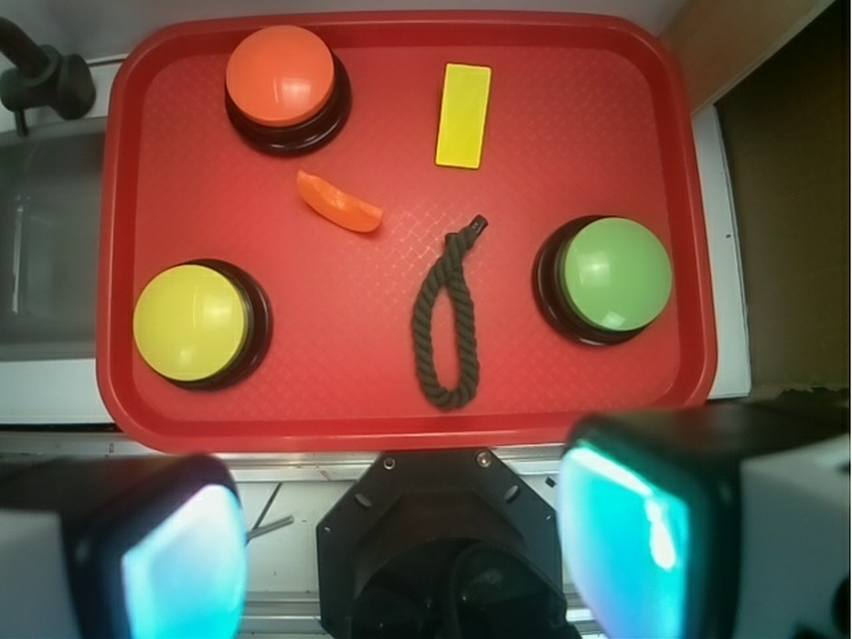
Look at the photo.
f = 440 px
Q1. Tell me the width of the orange-topped button @ [280, 76] in the real world. In metres, please. Just the number.
A1. 0.070

Q2. Find the distance between the orange-topped button @ [280, 76] and the camera. In metres, please. Just the number.
A2. 0.279

Q3. I'm trying to tell which is farther from the camera, the pale green-topped button @ [617, 266] or the red tray @ [590, 132].
A3. red tray

Q4. In three-dimensional space, how far apart are the yellow button @ [191, 318] and the pale green-topped button @ [617, 266]? In metres, please. Just the number.
A4. 0.263

Q5. Distance of the yellow button @ [191, 318] from the lens? In metres, please. Just the number.
A5. 0.262

Q6. What's the yellow button @ [191, 318]'s width? In metres, please. Just the number.
A6. 0.071

